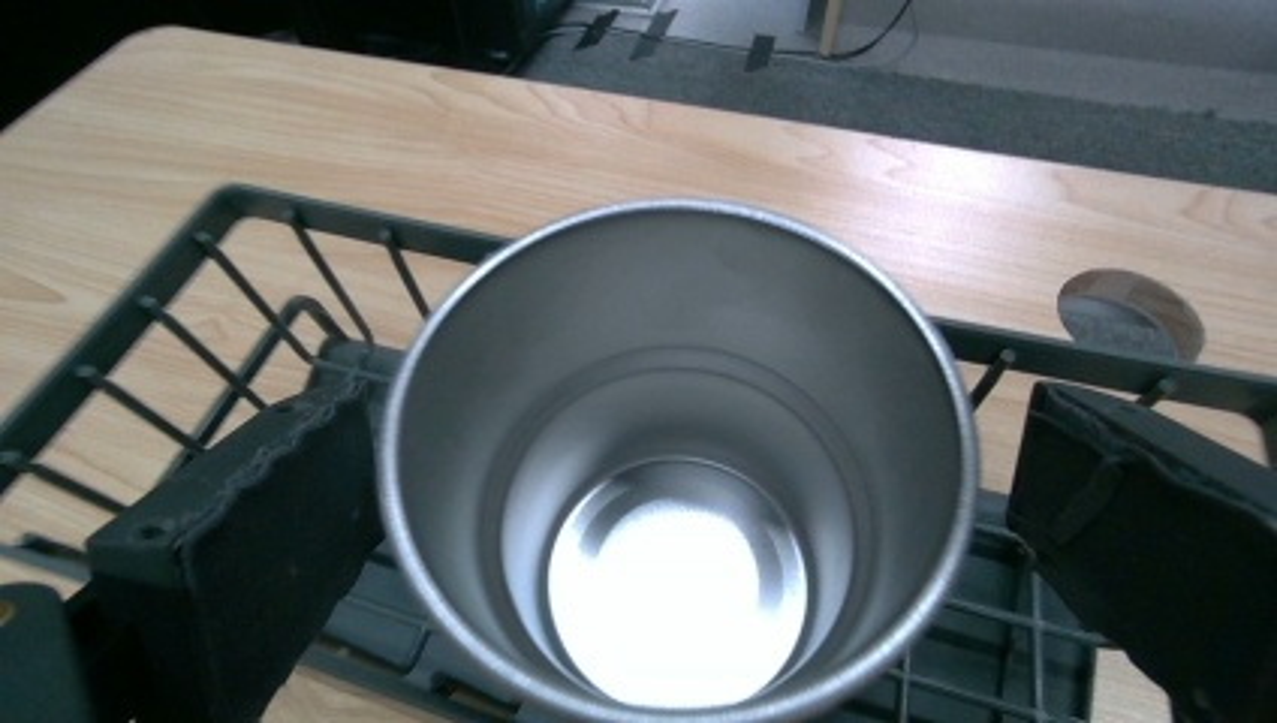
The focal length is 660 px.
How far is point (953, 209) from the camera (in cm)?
28.2
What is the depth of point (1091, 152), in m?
1.240
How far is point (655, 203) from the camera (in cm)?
10.9
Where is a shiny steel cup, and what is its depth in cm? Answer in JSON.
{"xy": [679, 474], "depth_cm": 14.9}
